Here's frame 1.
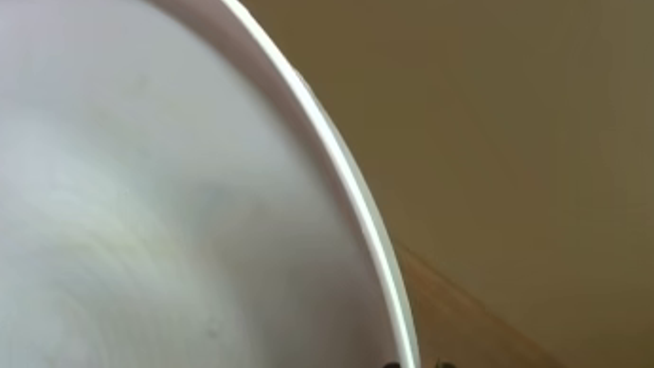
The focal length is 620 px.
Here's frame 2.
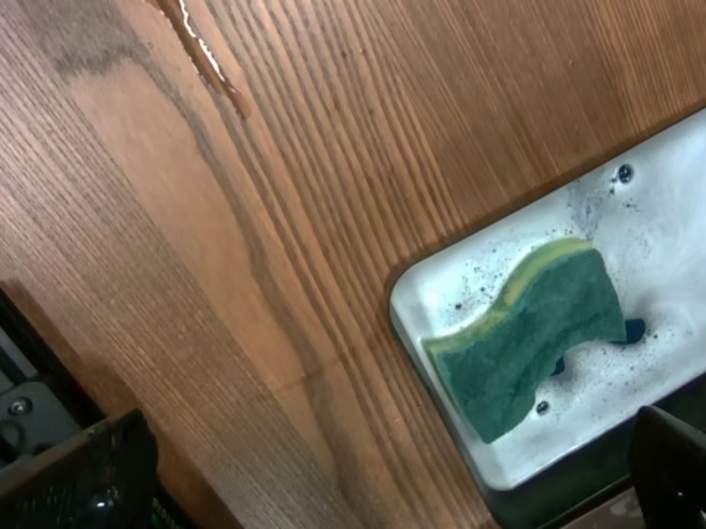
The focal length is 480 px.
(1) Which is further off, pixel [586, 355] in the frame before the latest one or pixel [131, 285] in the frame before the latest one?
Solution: Pixel [586, 355] in the frame before the latest one, by depth.
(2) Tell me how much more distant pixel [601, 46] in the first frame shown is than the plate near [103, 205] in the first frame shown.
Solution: Around 34.8 cm, I think.
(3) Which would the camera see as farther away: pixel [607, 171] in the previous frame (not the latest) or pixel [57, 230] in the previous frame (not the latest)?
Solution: pixel [607, 171] in the previous frame (not the latest)
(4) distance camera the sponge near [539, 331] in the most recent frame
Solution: Close to 25.9 cm.
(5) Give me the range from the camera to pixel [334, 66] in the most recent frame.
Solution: I'd estimate 25.5 cm.
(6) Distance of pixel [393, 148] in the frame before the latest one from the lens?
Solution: It's about 58.5 cm away.
